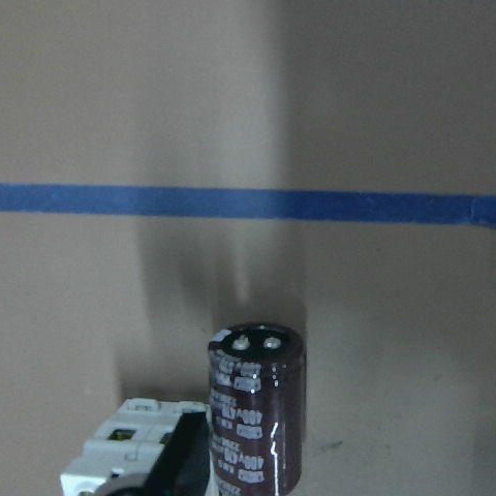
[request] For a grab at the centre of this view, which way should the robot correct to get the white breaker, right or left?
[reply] Left
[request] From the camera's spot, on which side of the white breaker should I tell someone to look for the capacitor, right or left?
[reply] Right
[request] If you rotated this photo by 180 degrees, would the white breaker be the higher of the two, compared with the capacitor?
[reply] Yes
